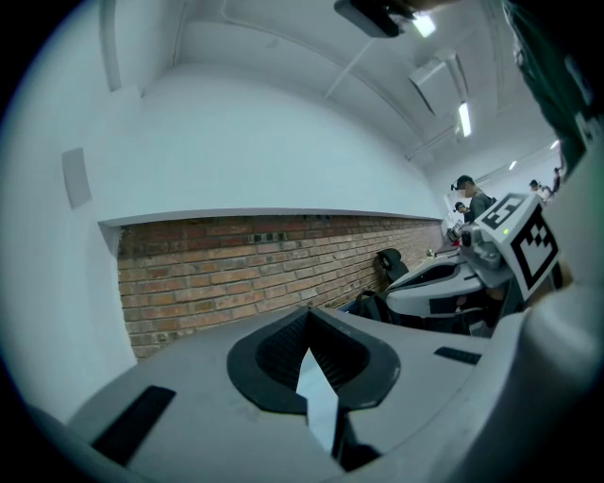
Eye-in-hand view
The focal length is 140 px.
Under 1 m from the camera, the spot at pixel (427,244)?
Nope

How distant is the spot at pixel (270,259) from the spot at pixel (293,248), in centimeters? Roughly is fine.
The real-world distance between the spot at pixel (293,248) and the spot at pixel (270,259) is approximately 15 cm.

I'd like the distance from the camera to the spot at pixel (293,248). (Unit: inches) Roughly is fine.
From where the picture was taken, the spot at pixel (293,248) is about 32 in away.

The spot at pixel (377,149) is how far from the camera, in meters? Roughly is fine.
Along the camera's viewing axis, the spot at pixel (377,149) is 1.57 m out.

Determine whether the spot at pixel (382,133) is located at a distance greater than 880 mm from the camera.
Yep

